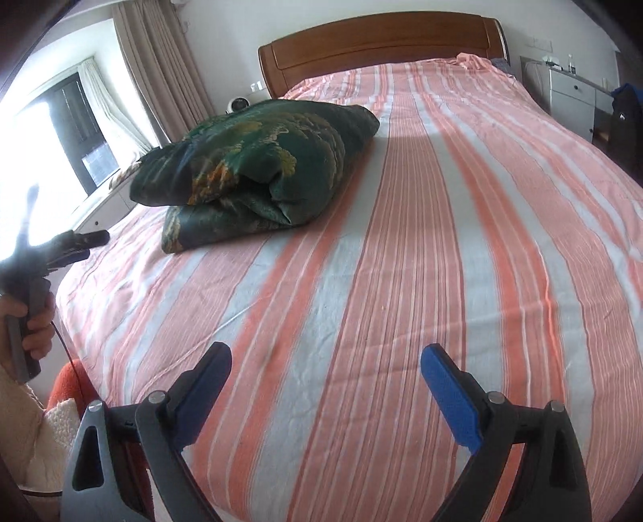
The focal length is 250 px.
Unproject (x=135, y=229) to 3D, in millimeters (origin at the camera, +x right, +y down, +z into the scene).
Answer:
(-479, -118, 484)

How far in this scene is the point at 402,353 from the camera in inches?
5.74

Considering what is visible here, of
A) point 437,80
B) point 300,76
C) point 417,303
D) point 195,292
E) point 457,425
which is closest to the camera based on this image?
point 457,425

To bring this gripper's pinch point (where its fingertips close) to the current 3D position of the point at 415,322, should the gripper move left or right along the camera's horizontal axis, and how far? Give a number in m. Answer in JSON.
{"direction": "right", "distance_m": 0.061}

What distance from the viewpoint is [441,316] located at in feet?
0.508

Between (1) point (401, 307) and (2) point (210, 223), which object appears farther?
(2) point (210, 223)

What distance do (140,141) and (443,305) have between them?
2.841 metres

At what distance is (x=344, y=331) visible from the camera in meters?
0.168

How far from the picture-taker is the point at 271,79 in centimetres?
149.5

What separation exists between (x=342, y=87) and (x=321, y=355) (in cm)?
148.4

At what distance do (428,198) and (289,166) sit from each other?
0.515ft

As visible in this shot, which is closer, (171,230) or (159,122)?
(171,230)

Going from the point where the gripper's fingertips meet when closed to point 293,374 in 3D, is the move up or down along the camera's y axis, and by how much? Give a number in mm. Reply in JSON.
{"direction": "down", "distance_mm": 29}

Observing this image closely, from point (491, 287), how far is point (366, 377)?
0.377 feet

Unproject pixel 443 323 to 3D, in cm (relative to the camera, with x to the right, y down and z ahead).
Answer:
(8.0, 3.2, 15.1)

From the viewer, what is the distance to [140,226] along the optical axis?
482 mm

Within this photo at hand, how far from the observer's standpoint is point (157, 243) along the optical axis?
15.18 inches

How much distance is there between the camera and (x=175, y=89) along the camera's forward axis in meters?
1.434

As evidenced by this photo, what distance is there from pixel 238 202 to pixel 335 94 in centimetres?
122.4

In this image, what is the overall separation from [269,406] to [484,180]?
340 millimetres

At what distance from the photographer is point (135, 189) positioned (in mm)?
228

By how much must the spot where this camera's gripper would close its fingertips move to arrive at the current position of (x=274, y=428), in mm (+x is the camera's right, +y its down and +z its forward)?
(-32, 59, 2)

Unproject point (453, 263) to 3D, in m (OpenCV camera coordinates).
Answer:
(0.105, -0.010, 0.182)

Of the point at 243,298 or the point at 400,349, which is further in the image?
the point at 243,298

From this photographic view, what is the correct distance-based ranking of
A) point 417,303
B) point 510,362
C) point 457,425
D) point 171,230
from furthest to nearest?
point 171,230, point 417,303, point 510,362, point 457,425

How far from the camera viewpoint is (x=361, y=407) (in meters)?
0.130

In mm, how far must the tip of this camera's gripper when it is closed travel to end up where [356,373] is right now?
35
